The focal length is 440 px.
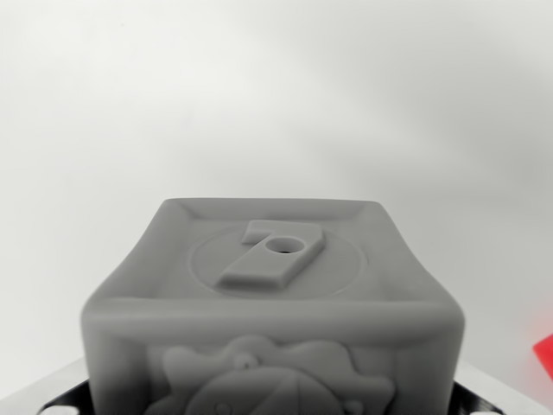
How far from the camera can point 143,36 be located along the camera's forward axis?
22.6 cm

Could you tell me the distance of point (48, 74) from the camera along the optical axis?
232 millimetres

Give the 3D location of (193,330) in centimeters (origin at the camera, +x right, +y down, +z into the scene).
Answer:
(-1.4, 1.9, 6.9)

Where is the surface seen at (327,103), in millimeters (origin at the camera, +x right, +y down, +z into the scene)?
(23, -57, 234)

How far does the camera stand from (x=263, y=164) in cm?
24.4

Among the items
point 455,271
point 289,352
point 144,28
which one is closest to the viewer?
point 289,352

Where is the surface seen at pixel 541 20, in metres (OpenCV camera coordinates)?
(0.130, -0.096, 0.222)

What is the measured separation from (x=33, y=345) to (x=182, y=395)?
0.25m

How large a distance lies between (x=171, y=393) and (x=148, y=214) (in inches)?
7.48

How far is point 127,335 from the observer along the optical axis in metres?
0.07

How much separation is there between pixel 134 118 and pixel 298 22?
100 millimetres

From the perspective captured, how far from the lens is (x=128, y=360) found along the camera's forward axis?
0.233 ft

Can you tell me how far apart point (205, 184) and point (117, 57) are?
3.12 inches

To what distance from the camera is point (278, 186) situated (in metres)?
0.25

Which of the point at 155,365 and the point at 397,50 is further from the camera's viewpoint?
the point at 397,50

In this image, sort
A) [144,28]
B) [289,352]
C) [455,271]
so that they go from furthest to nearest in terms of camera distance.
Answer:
[455,271], [144,28], [289,352]

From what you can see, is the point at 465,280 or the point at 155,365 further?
the point at 465,280

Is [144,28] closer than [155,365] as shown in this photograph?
No

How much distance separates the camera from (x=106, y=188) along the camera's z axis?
24.8 centimetres

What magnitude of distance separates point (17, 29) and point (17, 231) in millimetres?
111

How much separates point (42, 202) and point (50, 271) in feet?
0.14

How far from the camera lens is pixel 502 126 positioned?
9.33 inches

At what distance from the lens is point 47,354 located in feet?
0.92
